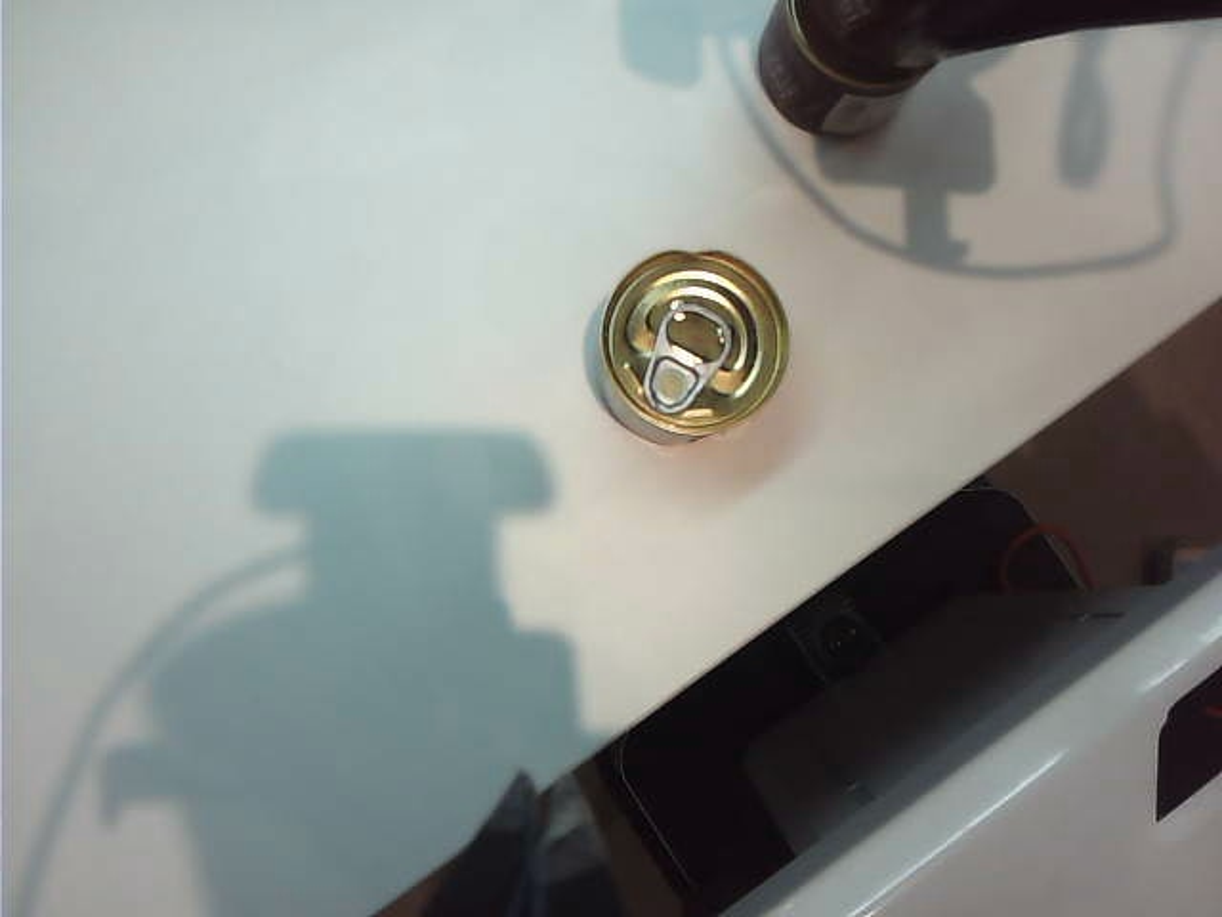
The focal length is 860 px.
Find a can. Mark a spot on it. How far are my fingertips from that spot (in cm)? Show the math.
Where the fingertips would meet: at (542, 808), depth ≈ 9.5 cm
Can: at (694, 339), depth ≈ 24.9 cm
Ahead = object depth - fingertip depth = 24.9 - 9.5 = 15.4 cm
Right of the fingertips ≈ 2.8 cm
Down from the fingertips ≈ -7.3 cm
Distance = √(ahead² + right² + down²) = √(15.4² + 2.8² + (-7.3)²) = 17.3 cm
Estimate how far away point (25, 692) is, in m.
0.26
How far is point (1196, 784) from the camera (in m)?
0.29
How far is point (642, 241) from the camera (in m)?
0.28
